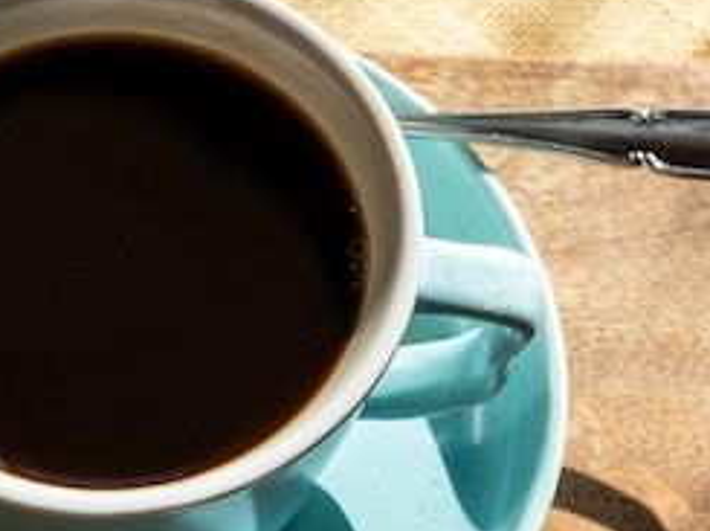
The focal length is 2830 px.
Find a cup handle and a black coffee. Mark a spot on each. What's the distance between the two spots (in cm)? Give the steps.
Cup handle: at (473, 346), depth ~ 43.7 cm
Black coffee: at (108, 259), depth ~ 43.4 cm
Offset in the image plane ~ 5.8 cm
Depth offset = 43.7 - 43.4 = 0.3 cm
Straight-line distance = sqrt(offset in the image plane**2 + depth offset**2) = sqrt(5.8**2 + 0.3**2) = 5.8 cm
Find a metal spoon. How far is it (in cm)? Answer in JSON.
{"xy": [685, 143], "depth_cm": 46.5}
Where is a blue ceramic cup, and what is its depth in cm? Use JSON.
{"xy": [247, 480], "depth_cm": 40.1}
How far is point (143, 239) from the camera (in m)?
0.44
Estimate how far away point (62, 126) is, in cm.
44.2
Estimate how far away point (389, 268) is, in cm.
41.5
